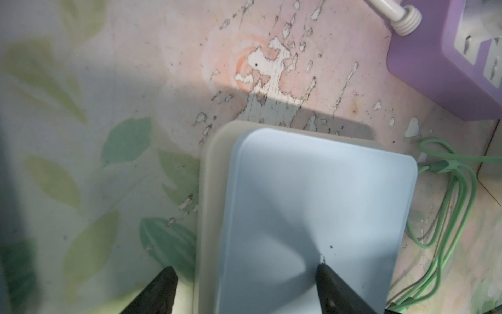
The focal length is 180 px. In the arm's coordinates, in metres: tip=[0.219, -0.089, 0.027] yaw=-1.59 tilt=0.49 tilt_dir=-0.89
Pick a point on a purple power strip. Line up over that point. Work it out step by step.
Purple power strip: at (426, 61)
Where the gripper would land: (245, 267)
Gap right in the picture ≈ 0.131 m
Gap up in the picture ≈ 0.114 m
Picture right, in the arm's axes = (cos(yaw), sin(yaw)) = (cos(-1.59), sin(-1.59)) = (-0.019, -1.000)
Picture up, in the arm's axes = (-sin(yaw), cos(yaw)) = (1.000, -0.019)
Move = gap right × picture right + gap up × picture up = 0.131 × (-0.019, -1.000) + 0.114 × (1.000, -0.019) = (0.112, -0.133) m
Goal = tip + move = (0.219, -0.089) + (0.112, -0.133) = (0.331, -0.222) m
Length of the move = √(0.112² + (-0.133)²) = 0.174 m
Lined up to begin with (within 0.02 m)? 0.174 ≥ 0.02, so no
